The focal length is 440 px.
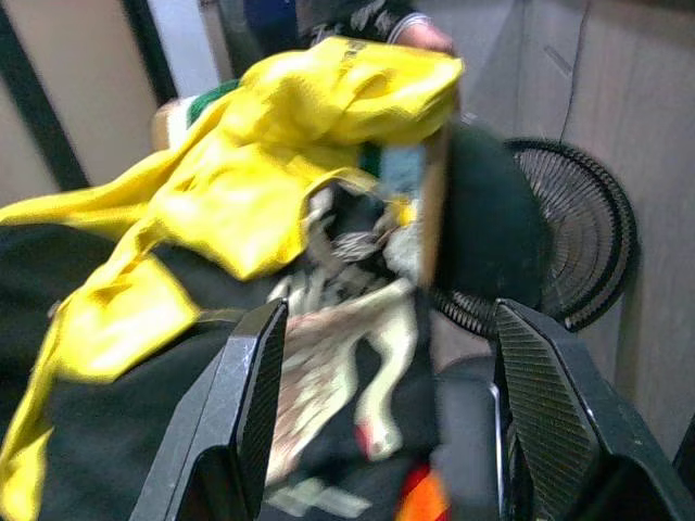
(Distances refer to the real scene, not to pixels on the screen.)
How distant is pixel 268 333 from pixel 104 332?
157 mm

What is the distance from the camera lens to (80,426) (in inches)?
7.64

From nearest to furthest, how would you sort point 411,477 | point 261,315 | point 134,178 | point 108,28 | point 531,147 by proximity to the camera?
point 261,315, point 411,477, point 134,178, point 531,147, point 108,28

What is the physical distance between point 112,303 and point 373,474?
14.9 centimetres

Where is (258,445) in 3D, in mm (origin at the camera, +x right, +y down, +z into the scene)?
(-15, 34, 79)

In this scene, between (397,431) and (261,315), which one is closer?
(261,315)

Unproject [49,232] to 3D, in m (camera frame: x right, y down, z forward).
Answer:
(-0.194, -0.015, 0.291)

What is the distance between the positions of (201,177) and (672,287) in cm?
55.7

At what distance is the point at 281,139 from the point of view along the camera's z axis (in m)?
0.286

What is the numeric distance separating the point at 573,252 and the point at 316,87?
57.5 cm

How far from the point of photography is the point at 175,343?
20.2 cm

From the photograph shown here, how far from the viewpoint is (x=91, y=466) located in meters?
0.184

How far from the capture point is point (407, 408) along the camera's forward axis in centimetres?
19.4

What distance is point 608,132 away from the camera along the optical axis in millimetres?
740

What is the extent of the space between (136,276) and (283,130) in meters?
0.125

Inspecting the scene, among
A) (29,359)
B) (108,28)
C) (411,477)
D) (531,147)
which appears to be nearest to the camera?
(411,477)

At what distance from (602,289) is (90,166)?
97.0cm

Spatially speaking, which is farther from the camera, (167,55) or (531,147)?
(167,55)

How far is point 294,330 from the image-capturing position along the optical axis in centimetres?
19.7

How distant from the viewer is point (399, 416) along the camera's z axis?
19.2 centimetres

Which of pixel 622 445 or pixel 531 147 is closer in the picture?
pixel 622 445

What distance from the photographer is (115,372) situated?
0.197 metres

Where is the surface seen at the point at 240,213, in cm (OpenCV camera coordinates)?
(-6.2, -2.5, 26.4)
